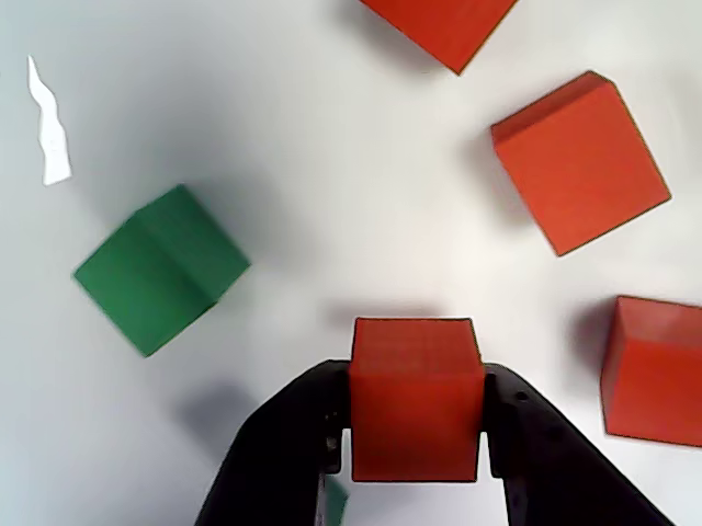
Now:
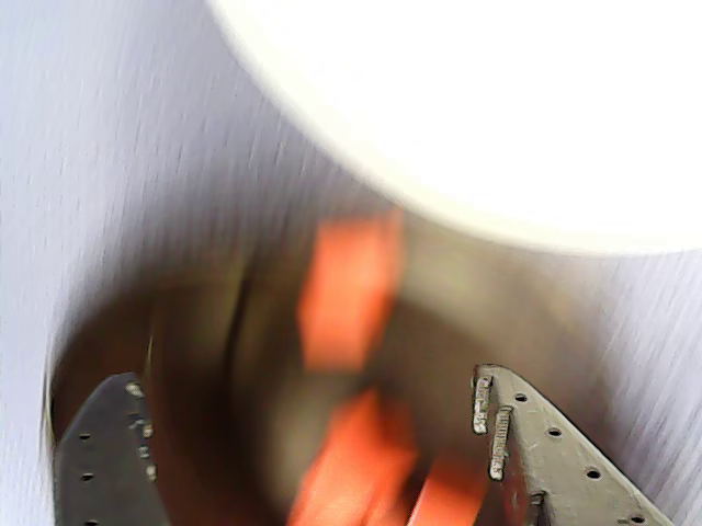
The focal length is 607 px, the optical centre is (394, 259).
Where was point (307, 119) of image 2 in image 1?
out of view
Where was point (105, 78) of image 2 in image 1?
out of view
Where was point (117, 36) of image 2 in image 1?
out of view
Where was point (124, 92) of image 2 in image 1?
out of view
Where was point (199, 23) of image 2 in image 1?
out of view
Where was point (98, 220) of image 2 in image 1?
out of view
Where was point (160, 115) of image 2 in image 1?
out of view
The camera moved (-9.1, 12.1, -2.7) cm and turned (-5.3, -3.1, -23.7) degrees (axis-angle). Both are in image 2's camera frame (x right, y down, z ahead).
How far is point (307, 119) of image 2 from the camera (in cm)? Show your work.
Same point in image 1: out of view, so can't triangulate
Depth by eye: about 19.8 cm
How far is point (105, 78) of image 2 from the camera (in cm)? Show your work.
Same point in image 1: out of view, so can't triangulate
Depth by eye: about 19.3 cm
